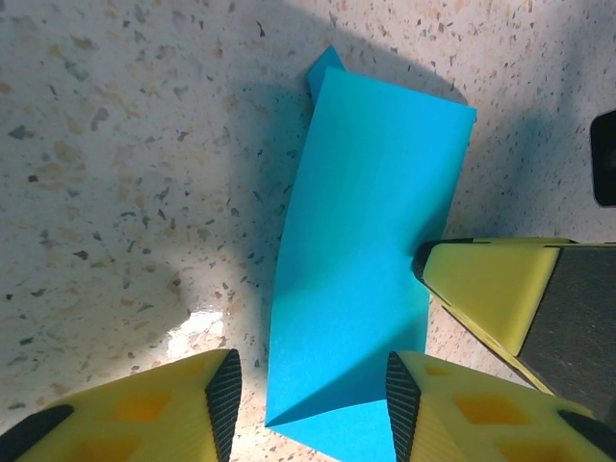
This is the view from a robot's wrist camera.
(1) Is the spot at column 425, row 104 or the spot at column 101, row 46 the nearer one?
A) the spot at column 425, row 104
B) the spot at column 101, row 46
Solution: B
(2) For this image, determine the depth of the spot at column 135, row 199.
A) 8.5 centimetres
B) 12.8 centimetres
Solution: A
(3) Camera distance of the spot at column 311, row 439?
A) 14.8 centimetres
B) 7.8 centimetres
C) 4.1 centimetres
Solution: A
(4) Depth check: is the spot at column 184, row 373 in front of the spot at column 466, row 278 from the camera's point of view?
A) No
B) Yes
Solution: B
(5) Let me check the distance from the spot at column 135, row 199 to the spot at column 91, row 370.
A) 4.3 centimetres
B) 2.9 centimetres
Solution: A
